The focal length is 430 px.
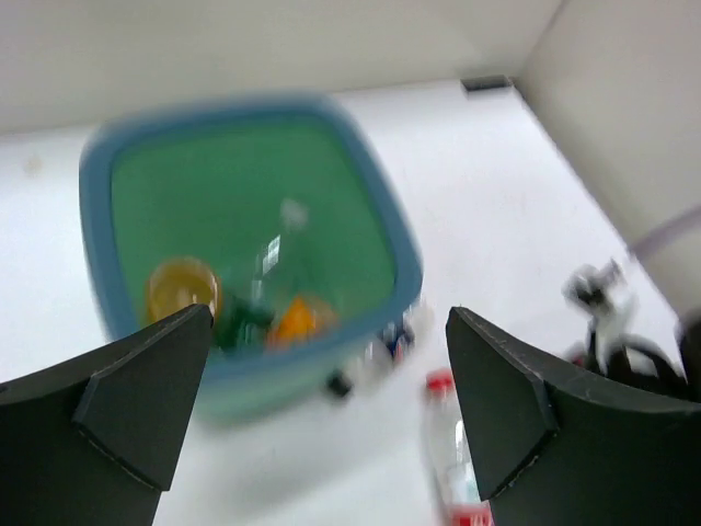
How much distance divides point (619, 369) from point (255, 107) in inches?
14.88

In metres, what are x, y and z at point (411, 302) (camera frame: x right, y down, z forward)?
(0.050, 0.026, 0.313)

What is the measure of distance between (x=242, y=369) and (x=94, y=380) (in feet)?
0.630

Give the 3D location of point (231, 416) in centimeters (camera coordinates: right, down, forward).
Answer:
(-12.1, 16.3, 46.7)

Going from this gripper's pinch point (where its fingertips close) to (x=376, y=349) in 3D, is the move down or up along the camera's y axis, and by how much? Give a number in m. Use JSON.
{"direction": "down", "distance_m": 0.076}

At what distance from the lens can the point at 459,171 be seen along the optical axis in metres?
0.700

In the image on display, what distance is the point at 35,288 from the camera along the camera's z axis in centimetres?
48.2

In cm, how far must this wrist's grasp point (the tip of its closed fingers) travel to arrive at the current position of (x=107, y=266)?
18.2

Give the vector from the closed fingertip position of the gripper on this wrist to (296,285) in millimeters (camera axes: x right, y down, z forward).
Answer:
(-52, 6, 393)

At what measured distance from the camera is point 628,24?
2.134ft

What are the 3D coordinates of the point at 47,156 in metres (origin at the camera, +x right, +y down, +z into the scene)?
(-0.384, -0.145, 0.555)

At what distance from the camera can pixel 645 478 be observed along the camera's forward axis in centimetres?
5.6

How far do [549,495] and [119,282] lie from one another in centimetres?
25.7

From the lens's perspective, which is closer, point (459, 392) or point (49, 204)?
point (459, 392)

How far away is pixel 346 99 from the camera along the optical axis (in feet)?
2.356

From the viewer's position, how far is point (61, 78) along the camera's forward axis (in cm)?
54.8

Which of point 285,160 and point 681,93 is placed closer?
point 285,160

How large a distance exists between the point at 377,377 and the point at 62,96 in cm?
54.8

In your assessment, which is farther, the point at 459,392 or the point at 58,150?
the point at 58,150

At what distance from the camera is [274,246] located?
1.796ft

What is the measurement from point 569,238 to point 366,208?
0.469 meters

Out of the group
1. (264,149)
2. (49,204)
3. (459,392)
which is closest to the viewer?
(459,392)

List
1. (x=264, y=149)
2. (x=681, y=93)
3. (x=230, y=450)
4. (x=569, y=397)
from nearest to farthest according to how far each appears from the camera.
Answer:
(x=569, y=397)
(x=264, y=149)
(x=230, y=450)
(x=681, y=93)

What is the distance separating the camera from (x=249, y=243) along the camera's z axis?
537 millimetres

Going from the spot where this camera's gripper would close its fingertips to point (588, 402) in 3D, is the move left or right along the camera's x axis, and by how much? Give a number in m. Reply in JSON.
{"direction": "right", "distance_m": 0.044}

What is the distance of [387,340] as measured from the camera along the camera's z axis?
0.491 metres

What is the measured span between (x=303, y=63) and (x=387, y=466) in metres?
0.581
